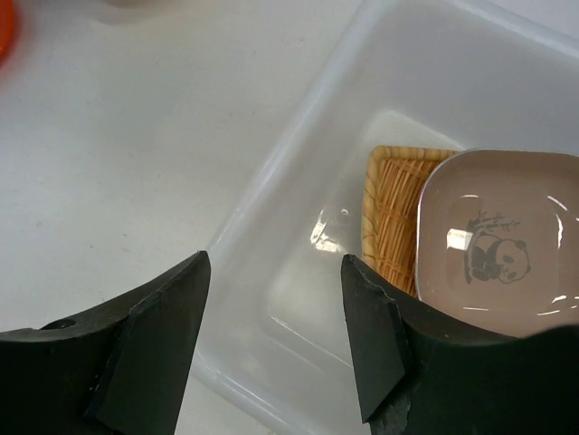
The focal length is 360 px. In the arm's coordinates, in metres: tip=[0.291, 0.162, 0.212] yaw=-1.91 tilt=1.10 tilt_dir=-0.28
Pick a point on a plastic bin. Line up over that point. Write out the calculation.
Plastic bin: pixel (298, 154)
Where the gripper would land: (304, 283)
Offset right in the image ≈ 0.004 m
Offset up in the image ≈ 0.081 m
Image right, in the arm's axes = (cos(yaw), sin(yaw)) = (cos(-1.91), sin(-1.91)) = (-0.333, -0.943)
Image up, in the arm's axes = (-sin(yaw), cos(yaw)) = (0.943, -0.333)
Move = offset right × image right + offset up × image up = 0.004 × (-0.333, -0.943) + 0.081 × (0.943, -0.333) = (0.075, -0.031) m
New position = tip + move = (0.291, 0.162) + (0.075, -0.031) = (0.366, 0.131) m
Length of the move = √(0.075² + (-0.031)²) = 0.081 m
Lined up before moving (within 0.02 m)? 0.081 ≥ 0.02, so no
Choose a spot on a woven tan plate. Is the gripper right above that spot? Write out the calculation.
Woven tan plate: pixel (391, 213)
Where the gripper would land: (304, 283)
Offset right in the image ≈ 0.073 m
Offset up in the image ≈ 0.052 m
Image right, in the arm's axes = (cos(yaw), sin(yaw)) = (cos(-1.91), sin(-1.91)) = (-0.333, -0.943)
Image up, in the arm's axes = (-sin(yaw), cos(yaw)) = (0.943, -0.333)
Move = offset right × image right + offset up × image up = 0.073 × (-0.333, -0.943) + 0.052 × (0.943, -0.333) = (0.025, -0.086) m
New position = tip + move = (0.291, 0.162) + (0.025, -0.086) = (0.316, 0.076) m
Length of the move = √(0.025² + (-0.086)²) = 0.090 m
Lined up (within 0.02 m)? 0.090 ≥ 0.02, so no
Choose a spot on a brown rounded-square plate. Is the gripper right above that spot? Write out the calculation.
Brown rounded-square plate: pixel (498, 245)
Where the gripper would land: (304, 283)
Offset right in the image ≈ 0.161 m
Offset up in the image ≈ 0.029 m
Image right, in the arm's axes = (cos(yaw), sin(yaw)) = (cos(-1.91), sin(-1.91)) = (-0.333, -0.943)
Image up, in the arm's axes = (-sin(yaw), cos(yaw)) = (0.943, -0.333)
Move = offset right × image right + offset up × image up = 0.161 × (-0.333, -0.943) + 0.029 × (0.943, -0.333) = (-0.026, -0.161) m
New position = tip + move = (0.291, 0.162) + (-0.026, -0.161) = (0.265, 0.001) m
Length of the move = √((-0.026)² + (-0.161)²) = 0.163 m
Lined up (within 0.02 m)? 0.163 ≥ 0.02, so no
